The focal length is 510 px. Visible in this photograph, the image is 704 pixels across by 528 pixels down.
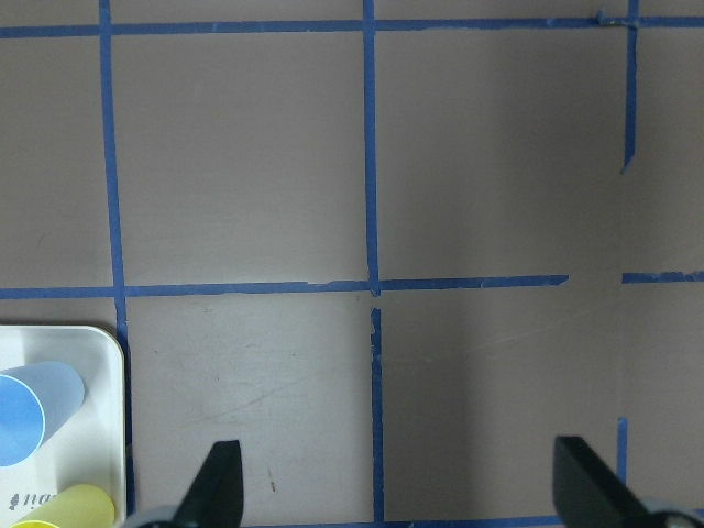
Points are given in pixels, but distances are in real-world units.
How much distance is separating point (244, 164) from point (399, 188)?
14.7cm

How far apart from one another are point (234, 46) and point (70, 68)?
152mm

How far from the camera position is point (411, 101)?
47.5 cm

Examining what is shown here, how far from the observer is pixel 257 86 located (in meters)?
0.471

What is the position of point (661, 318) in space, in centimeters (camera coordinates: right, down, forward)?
(29.8, 5.1, 49.5)

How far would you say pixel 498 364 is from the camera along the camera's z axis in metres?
0.495

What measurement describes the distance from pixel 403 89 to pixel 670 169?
26.6 centimetres

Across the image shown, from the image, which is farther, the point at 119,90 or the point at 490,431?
the point at 490,431

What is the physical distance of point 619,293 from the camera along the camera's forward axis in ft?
1.616

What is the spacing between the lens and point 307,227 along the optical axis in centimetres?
48.2

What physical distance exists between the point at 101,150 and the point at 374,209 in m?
0.259

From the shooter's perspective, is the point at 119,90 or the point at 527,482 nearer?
the point at 119,90

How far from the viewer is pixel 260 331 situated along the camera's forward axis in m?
0.488

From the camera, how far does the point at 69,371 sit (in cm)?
47.5

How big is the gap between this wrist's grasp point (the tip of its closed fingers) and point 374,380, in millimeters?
338

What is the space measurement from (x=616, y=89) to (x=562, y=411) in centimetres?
31.2

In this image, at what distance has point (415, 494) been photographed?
0.503 metres

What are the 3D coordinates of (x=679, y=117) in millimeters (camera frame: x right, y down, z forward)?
(307, -141, 481)

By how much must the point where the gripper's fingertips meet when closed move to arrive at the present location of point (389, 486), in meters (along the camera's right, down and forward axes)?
(0.022, 0.160, 0.342)

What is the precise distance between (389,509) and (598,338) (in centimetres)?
26.5

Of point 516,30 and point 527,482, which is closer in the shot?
point 516,30

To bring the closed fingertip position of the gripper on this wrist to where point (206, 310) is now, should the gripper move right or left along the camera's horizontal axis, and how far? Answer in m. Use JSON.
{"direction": "left", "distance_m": 0.154}

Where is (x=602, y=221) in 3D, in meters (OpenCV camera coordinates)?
(0.236, -0.042, 0.487)

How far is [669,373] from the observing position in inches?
19.66

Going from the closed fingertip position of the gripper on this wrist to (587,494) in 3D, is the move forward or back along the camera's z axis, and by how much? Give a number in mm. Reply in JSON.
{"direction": "back", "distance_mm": 37}
